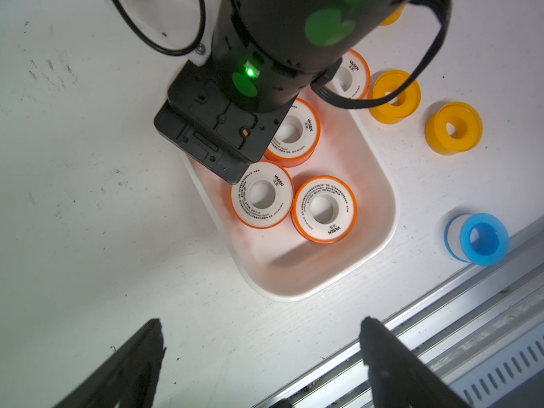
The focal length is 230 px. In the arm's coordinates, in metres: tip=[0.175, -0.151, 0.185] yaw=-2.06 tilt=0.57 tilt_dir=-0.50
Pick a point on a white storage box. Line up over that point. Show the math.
White storage box: at (299, 295)
Spot straight below the gripper: (269, 264)
Error right in the picture: about 0.026 m
Error up in the picture: about -0.018 m
Picture right, in the arm's axes = (cos(yaw), sin(yaw)) = (cos(-2.06), sin(-2.06)) = (-0.470, -0.883)
Picture up, in the arm's axes = (-sin(yaw), cos(yaw)) = (0.883, -0.470)
Move = error right * picture right + error up * picture up = 0.026 * (-0.470, -0.883) + (-0.018) * (0.883, -0.470) = (-0.028, -0.014) m
Goal = tip + move = (0.175, -0.151) + (-0.028, -0.014) = (0.147, -0.165) m
Length of the move = sqrt((-0.028)^2 + (-0.014)^2) = 0.031 m
Lined up already (within 0.02 m)? 0.031 >= 0.02, so no
